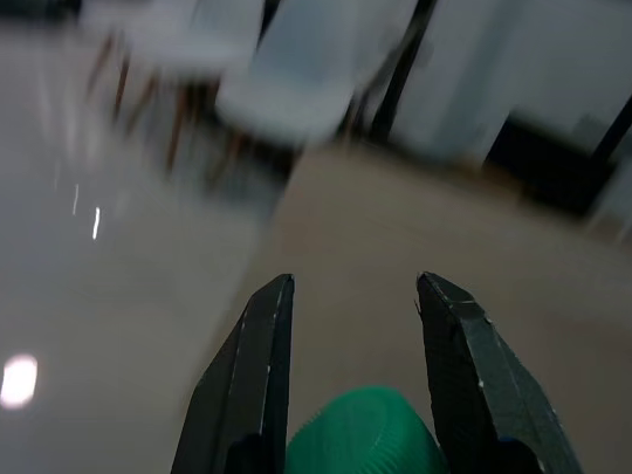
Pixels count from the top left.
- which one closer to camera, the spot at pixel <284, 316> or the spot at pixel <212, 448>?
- the spot at pixel <212, 448>
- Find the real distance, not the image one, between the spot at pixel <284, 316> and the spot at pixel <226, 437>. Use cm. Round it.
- about 3 cm
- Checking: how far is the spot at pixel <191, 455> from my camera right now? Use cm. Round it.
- about 7 cm
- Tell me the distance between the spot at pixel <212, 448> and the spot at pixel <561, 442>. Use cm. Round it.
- about 5 cm
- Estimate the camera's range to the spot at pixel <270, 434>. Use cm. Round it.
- about 7 cm
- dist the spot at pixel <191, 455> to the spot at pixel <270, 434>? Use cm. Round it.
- about 1 cm
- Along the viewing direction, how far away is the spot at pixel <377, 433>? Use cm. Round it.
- about 8 cm
